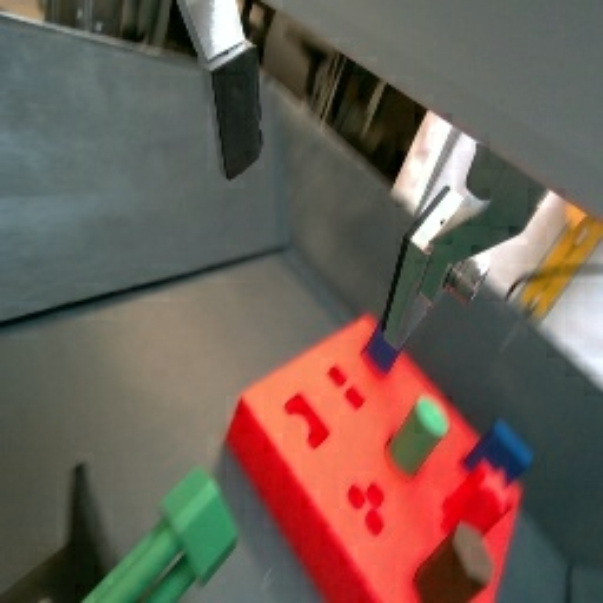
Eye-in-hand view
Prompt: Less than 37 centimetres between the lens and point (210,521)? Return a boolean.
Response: True

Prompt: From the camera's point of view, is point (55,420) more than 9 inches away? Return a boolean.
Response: True

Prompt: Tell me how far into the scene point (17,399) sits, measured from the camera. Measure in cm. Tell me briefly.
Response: Point (17,399) is at a depth of 28.9 centimetres.

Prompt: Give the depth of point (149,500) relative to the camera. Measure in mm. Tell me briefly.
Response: Point (149,500) appears at a camera distance of 286 millimetres.

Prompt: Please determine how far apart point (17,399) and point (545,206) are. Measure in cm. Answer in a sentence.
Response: A string stretched from point (17,399) to point (545,206) would measure 62.5 centimetres.

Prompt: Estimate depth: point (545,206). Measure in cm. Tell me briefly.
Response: The distance between the lens and point (545,206) is 50.3 centimetres.

